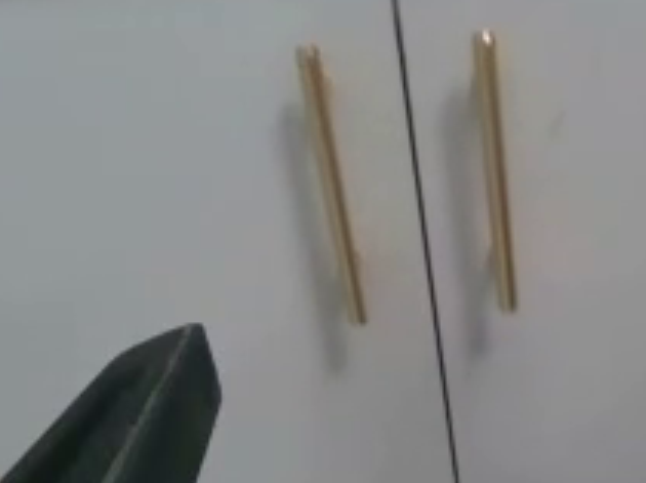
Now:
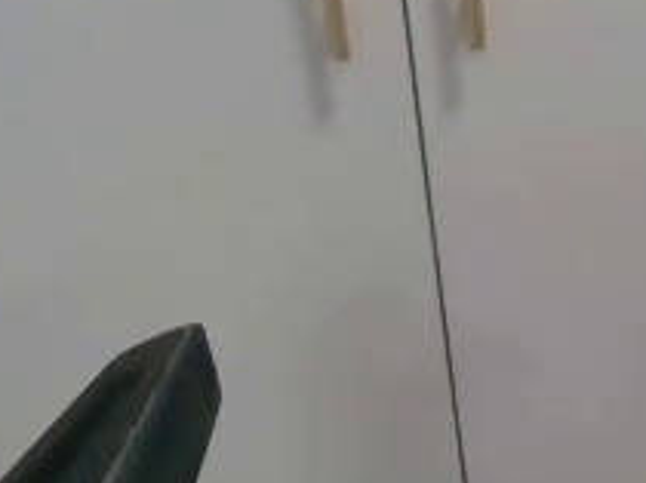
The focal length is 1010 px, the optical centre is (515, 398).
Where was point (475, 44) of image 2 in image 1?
[505, 305]
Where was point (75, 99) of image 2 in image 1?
[60, 356]
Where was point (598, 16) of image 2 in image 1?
[641, 260]
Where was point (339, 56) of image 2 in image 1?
[357, 320]
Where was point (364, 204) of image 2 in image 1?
[380, 445]
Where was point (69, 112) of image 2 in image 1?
[54, 367]
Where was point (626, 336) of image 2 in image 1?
out of view
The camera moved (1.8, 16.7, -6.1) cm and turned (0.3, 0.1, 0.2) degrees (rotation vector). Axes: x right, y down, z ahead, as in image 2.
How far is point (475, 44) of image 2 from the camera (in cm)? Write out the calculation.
Same point in image 1: (505, 305)
Lens distortion: small
With the camera's turn undone = (505, 305) rotated by (-0.3, -0.1, -0.2) degrees = (503, 310)
Disparity in y = 310 − 44 = 266 px
Pixels from centre = 310 − 398 = -88 px
Depth = (focal length × move down − pixels from centre × move ahead) ÷ disparity = (1010 × 16.7 − (-88) × (-6.1)) ÷ 266 = (16867 − 536.8) ÷ 266 = 16330.2 ÷ 266 = 61.4 cm
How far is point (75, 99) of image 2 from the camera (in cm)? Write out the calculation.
Same point in image 1: (60, 356)
Lens distortion: small
With the camera's turn undone = (60, 356) rotated by (-0.3, -0.1, -0.2) degrees = (58, 363)
Disparity in y = 363 − 99 = 264 px
Pixels from centre = 363 − 398 = -35 px
Depth = (focal length × move down − pixels from centre × move ahead) ÷ disparity = (1010 × 16.7 − (-35) × (-6.1)) ÷ 264 = (16867 − 213.5) ÷ 264 = 16653.5 ÷ 264 = 63.1 cm
